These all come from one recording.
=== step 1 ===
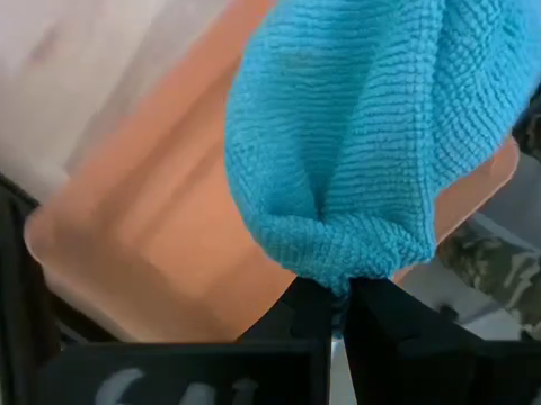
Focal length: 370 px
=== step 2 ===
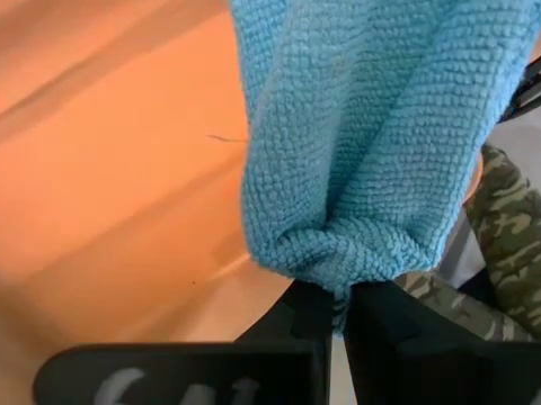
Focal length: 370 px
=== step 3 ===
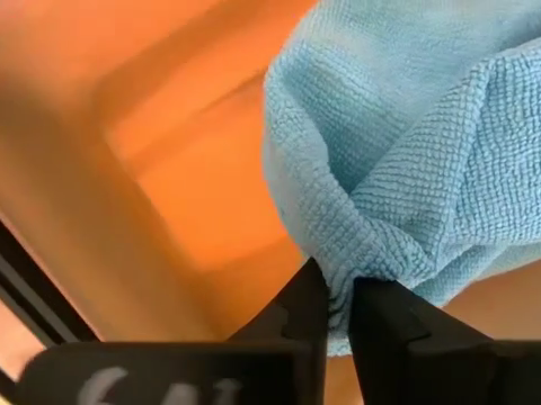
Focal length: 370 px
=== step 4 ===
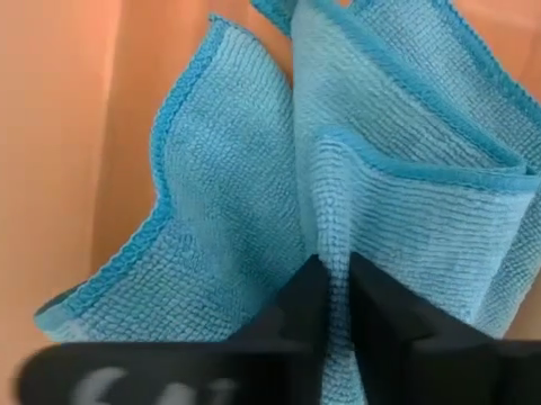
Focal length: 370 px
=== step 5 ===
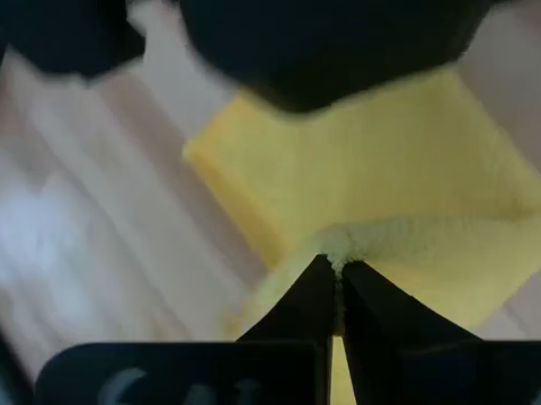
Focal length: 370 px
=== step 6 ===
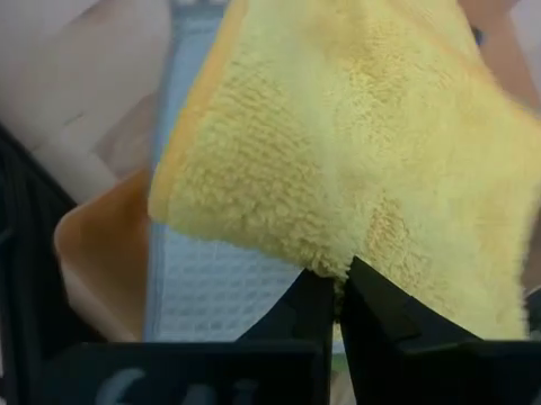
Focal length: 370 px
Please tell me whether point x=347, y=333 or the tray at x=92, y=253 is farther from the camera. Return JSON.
{"answer": "tray at x=92, y=253"}

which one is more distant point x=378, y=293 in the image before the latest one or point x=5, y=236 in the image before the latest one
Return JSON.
{"answer": "point x=5, y=236 in the image before the latest one"}

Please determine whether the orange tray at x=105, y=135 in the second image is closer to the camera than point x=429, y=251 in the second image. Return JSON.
{"answer": false}

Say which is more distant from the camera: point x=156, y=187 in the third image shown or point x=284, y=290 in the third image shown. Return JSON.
{"answer": "point x=156, y=187 in the third image shown"}

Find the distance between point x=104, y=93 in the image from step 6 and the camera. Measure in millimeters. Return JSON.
{"answer_mm": 234}

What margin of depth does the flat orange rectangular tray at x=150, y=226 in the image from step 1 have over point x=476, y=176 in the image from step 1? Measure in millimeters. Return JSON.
{"answer_mm": 62}

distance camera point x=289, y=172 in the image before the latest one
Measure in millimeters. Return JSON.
{"answer_mm": 221}

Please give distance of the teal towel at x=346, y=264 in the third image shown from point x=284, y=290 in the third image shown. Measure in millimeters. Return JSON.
{"answer_mm": 17}

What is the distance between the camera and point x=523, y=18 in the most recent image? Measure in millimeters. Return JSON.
{"answer_mm": 234}

